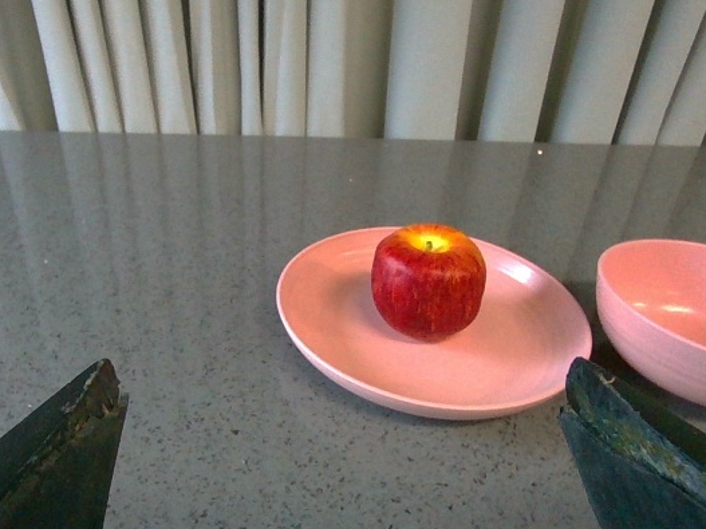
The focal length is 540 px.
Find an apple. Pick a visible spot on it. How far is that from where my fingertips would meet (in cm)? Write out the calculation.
Where the fingertips would meet: pixel (332, 366), depth ≈ 10.2 cm
Apple: pixel (430, 281), depth ≈ 31.0 cm
Ahead = object depth - fingertip depth = 31.0 - 10.2 = 20.8 cm
Right of the fingertips ≈ 7.6 cm
Down from the fingertips ≈ -0.5 cm
Total distance = √(ahead² + right² + down²) = √(20.8² + 7.6² + (-0.5)²) = 22.2 cm
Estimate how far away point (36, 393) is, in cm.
30.4
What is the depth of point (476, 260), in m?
0.319
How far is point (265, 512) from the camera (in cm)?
24.2
